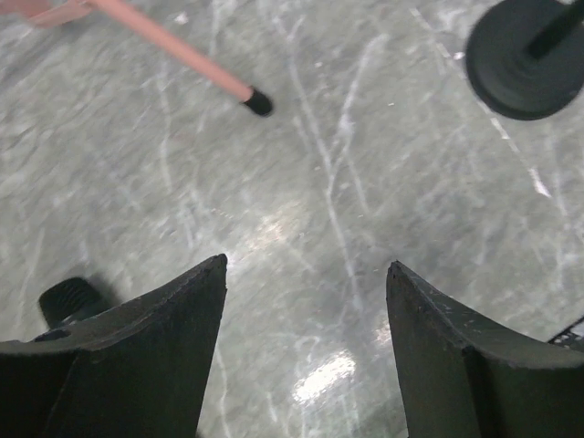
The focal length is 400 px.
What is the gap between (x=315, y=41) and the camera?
362mm

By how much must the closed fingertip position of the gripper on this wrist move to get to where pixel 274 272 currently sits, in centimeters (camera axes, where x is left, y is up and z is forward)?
(2.1, -3.0, 20.9)

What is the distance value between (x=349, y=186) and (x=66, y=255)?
0.269 metres

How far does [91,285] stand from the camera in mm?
374

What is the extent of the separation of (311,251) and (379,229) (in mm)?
64

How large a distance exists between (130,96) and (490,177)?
339 millimetres

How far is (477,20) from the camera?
13.60 inches

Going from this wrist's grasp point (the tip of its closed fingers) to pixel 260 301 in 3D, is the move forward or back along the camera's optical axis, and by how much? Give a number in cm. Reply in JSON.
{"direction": "forward", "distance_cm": 20.9}

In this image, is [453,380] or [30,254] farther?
[30,254]

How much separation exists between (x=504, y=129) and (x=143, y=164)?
33.1 cm

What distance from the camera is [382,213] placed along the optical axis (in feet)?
1.147

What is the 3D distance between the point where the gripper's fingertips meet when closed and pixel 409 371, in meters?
0.055

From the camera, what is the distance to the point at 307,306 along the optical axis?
354 millimetres

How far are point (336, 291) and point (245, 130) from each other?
0.168m

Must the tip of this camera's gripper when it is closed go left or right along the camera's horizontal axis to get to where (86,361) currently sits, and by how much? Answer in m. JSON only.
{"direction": "left", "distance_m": 0.037}

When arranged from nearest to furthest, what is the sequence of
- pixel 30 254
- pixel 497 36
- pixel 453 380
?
pixel 453 380, pixel 497 36, pixel 30 254

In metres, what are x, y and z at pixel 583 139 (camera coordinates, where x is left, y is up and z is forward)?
(-0.263, 0.072, 0.333)

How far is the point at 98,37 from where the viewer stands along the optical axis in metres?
0.384

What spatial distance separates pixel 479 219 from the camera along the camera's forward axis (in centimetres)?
34.0

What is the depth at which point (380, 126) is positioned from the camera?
353 mm

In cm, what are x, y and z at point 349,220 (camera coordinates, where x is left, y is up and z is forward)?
(-5.3, -0.1, 35.3)

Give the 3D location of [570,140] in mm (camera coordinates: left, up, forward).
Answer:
(-251, 71, 334)

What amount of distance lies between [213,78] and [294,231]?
14.3 centimetres

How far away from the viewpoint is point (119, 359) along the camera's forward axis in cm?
7.3

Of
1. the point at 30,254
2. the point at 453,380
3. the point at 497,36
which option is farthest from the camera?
the point at 30,254
